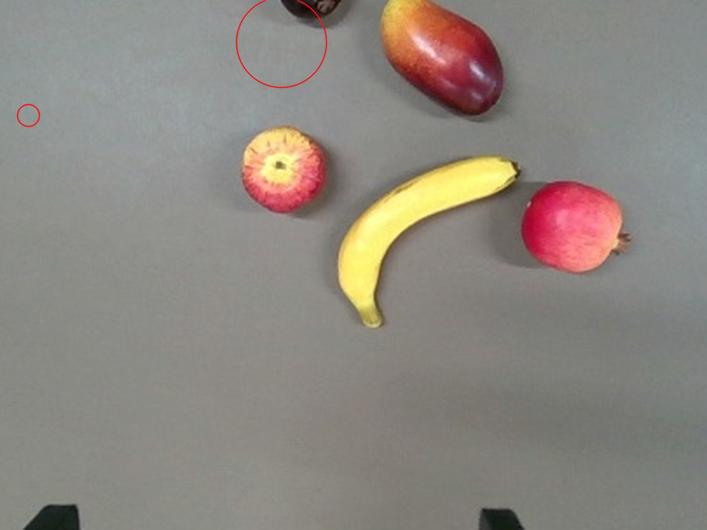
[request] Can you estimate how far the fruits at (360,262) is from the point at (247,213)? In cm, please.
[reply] 11.9 cm
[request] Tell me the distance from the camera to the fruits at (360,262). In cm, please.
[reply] 59.2 cm
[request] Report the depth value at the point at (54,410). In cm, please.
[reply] 65.5 cm
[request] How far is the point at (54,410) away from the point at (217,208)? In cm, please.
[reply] 26.3 cm
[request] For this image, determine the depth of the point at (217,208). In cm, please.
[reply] 62.6 cm
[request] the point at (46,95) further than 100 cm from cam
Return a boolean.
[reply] False
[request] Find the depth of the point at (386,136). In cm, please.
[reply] 61.3 cm
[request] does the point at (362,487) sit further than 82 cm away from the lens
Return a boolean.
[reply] False
